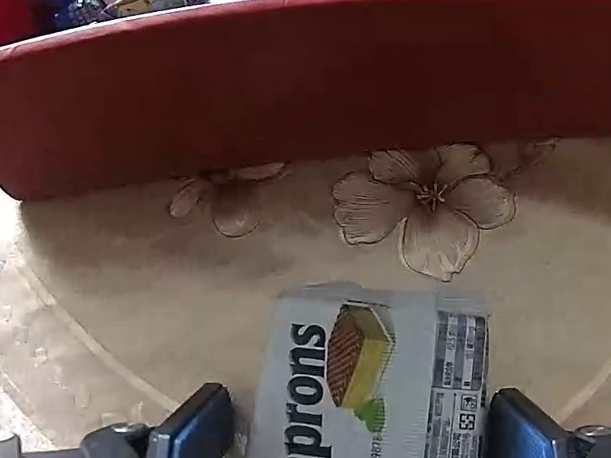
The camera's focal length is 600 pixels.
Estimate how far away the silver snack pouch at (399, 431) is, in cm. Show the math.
True size: about 5.3 cm
Endpoints: (253, 417), (480, 439)
Size in the image = sqrt((480 - 253)^2 + (439 - 417)^2) = 228 px
Distance = focal length * true size / size in the image = 600 * 5.3 / 228 = 13.9 cm
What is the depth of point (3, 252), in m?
0.176
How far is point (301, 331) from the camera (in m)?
0.142
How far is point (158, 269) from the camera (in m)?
0.175
